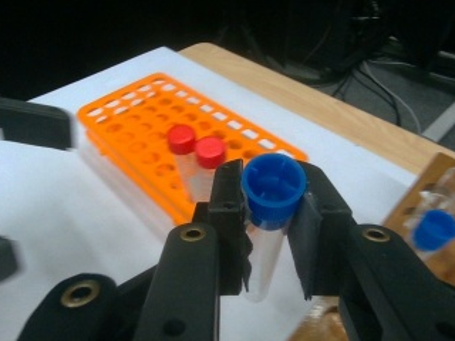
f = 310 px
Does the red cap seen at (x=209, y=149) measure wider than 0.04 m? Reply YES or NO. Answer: NO.
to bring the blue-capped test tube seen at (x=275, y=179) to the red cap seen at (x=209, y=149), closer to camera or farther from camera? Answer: Farther.
